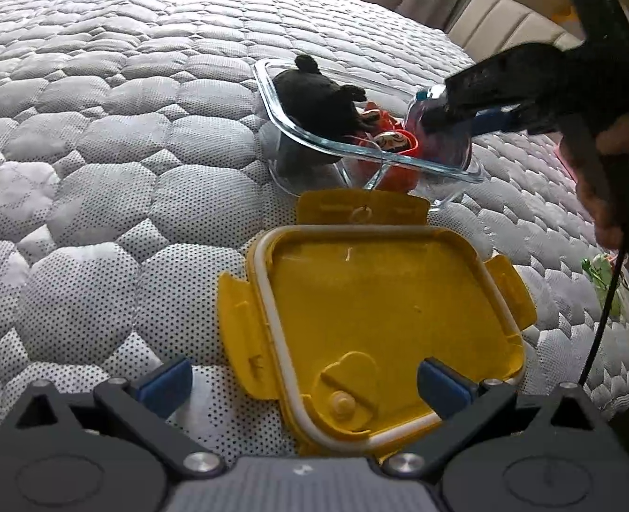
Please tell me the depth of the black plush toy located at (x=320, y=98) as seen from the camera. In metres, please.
0.223

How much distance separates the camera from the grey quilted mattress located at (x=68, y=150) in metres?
0.200

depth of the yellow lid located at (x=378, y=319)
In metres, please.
0.199

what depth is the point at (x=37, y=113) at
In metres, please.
0.211

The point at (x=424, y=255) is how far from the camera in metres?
0.248

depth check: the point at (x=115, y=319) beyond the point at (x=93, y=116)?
No

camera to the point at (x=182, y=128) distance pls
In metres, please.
0.251

